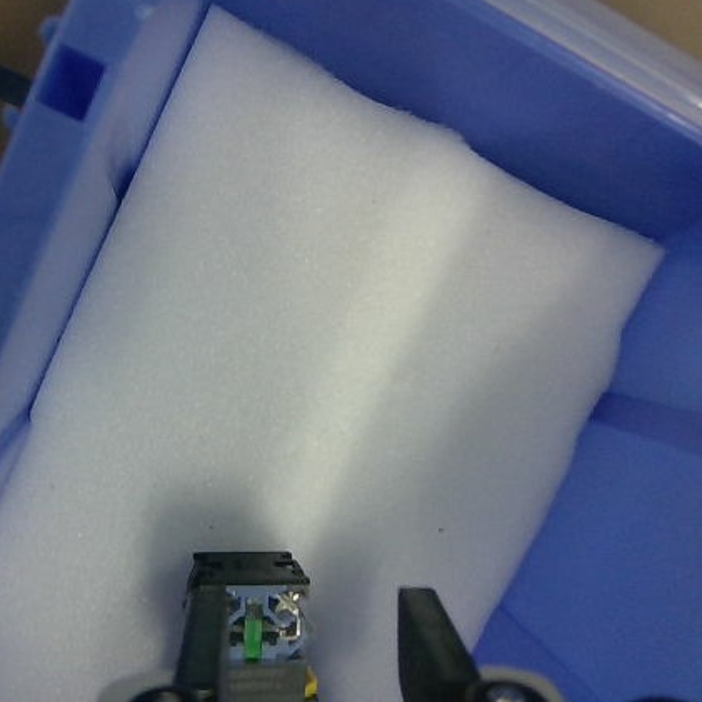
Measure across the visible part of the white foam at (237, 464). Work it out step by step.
Physical span: about 17.0 cm
Edges: (47, 378), (504, 585)
Apparent span = sqrt((504 - 47)^2 + (585 - 378)^2) = 502 px
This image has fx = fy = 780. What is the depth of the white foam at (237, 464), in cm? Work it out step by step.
Distance from the camera = focal length * physical span / apparent span = 780 * 17.0 / 502 = 26.4 cm
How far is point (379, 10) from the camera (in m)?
0.218
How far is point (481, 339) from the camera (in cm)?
25.9
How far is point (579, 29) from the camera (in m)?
0.214
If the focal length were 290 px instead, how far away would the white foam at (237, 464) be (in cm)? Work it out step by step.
Distance from the camera = focal length * physical span / apparent span = 290 * 17.0 / 502 = 9.8 cm
